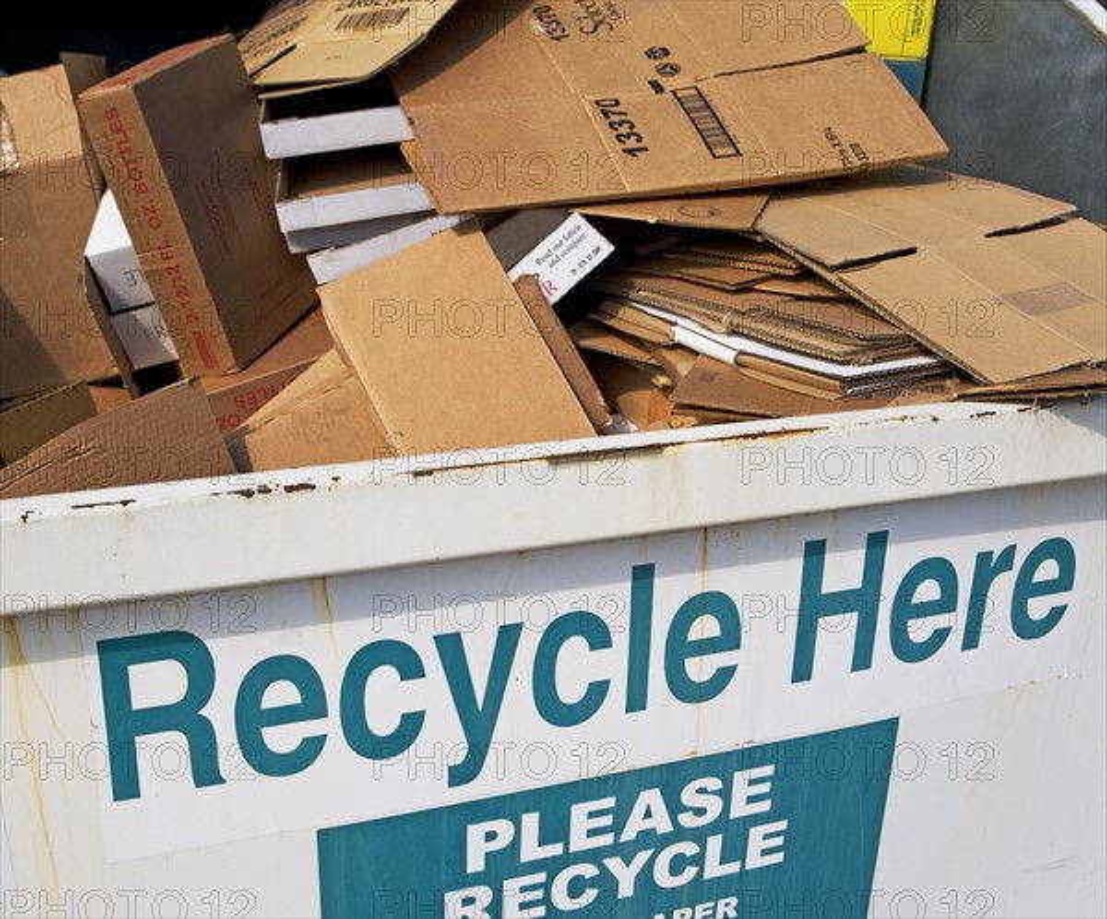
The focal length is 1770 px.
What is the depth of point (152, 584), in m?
1.56
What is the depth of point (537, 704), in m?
1.70
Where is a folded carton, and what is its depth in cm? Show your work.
Location: (198, 203)
Edges: (157, 56), (246, 362)
Span in the image = √((246 - 157)² + (362 - 56)²) = 319 px
Real span ≈ 37.4 cm
Depth = focal length × real span / span in the image = 1770 × 37.4 / 319 = 207.5 cm
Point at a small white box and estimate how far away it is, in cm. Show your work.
Location: (115, 259)
Edges: (102, 198), (130, 309)
Span in the image = √((130 - 102)² + (309 - 198)²) = 114 px
Real span ≈ 13.6 cm
Depth = focal length × real span / span in the image = 1770 × 13.6 / 114 = 211.2 cm
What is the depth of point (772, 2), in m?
2.23
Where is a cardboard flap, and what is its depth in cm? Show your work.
Location: (897, 214)
Edges: (757, 226), (1071, 207)
Span in the image = √((1071 - 757)² + (226 - 207)²) = 315 px
Real span ≈ 36.0 cm
Depth = focal length × real span / span in the image = 1770 × 36.0 / 315 = 202.3 cm
